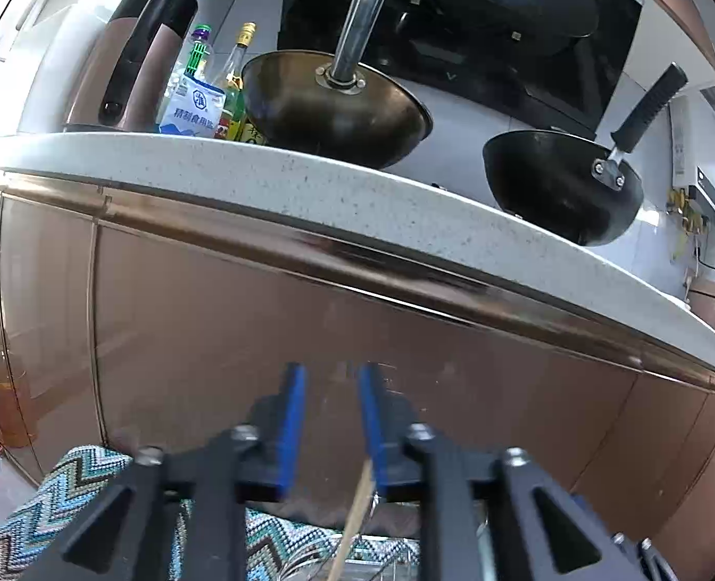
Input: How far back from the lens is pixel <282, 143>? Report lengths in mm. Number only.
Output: 455
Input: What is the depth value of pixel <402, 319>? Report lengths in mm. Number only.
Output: 222
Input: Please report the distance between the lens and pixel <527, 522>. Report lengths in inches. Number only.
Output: 1.9
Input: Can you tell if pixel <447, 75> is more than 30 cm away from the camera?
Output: yes
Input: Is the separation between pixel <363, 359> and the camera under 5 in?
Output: no
